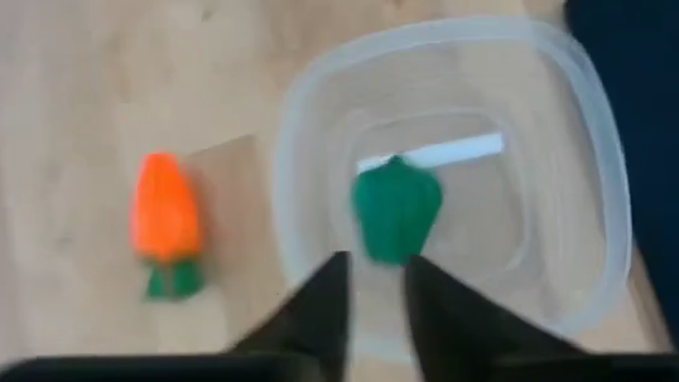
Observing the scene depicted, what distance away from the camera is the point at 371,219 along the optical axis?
21.3 centimetres

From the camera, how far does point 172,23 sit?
0.29 m

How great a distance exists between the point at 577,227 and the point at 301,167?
0.549 ft

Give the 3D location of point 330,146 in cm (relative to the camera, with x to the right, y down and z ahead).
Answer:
(-0.6, -2.8, 25.9)

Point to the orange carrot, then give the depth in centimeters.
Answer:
(168,212), 23.7 centimeters

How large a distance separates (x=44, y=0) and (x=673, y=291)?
0.46 meters

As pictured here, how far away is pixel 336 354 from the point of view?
0.236 feet

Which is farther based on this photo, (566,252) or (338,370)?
(566,252)

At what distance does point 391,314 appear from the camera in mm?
241

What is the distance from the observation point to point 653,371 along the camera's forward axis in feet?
0.12

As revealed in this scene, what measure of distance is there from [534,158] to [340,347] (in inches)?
7.98

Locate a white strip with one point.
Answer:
[433,155]

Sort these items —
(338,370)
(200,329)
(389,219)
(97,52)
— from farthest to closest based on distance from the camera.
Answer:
1. (97,52)
2. (200,329)
3. (389,219)
4. (338,370)

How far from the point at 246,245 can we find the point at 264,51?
12.9cm

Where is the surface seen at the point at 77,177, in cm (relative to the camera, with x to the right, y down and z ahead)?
(-18.3, -1.0, 28.4)

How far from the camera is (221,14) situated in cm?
28.4

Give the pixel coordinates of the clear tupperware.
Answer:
(568, 136)

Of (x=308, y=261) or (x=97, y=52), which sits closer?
(x=308, y=261)

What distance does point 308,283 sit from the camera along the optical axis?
0.09 metres

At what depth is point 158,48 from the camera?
0.29 m
